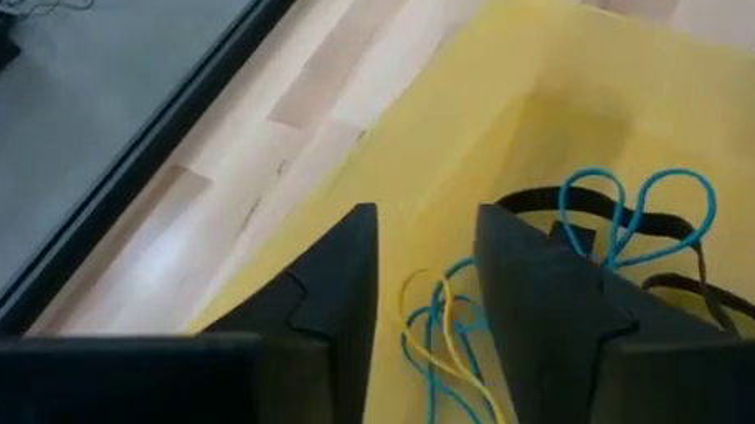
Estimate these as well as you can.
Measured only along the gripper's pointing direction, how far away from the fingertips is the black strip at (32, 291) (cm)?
17.1
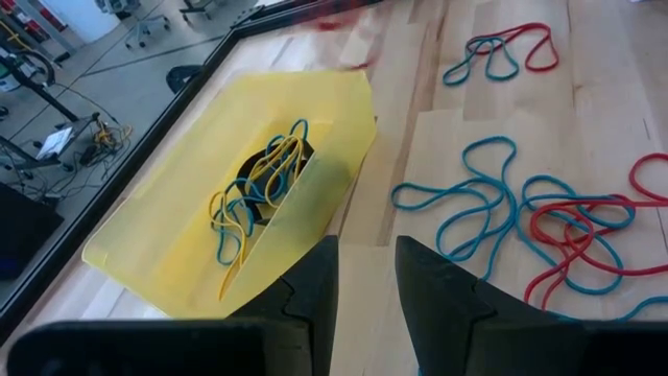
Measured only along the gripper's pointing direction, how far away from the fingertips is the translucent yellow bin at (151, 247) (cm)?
21.0
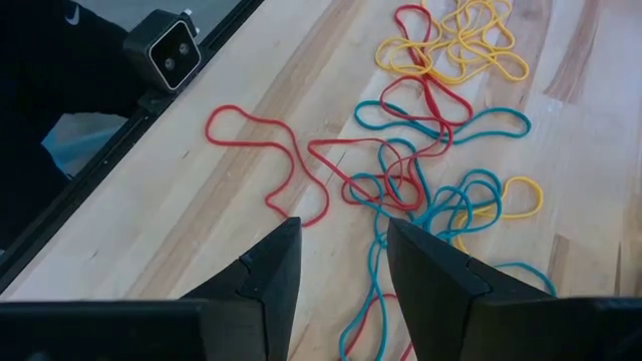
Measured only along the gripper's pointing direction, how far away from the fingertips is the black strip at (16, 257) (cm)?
9.1
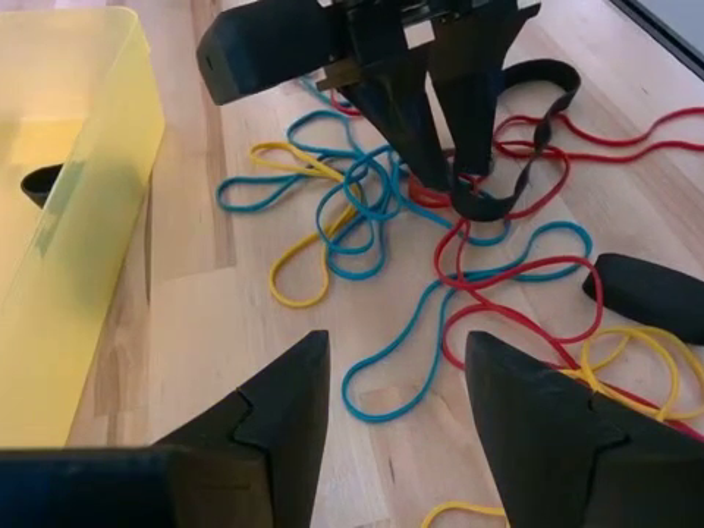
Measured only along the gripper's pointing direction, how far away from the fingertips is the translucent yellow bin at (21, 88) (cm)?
22.5
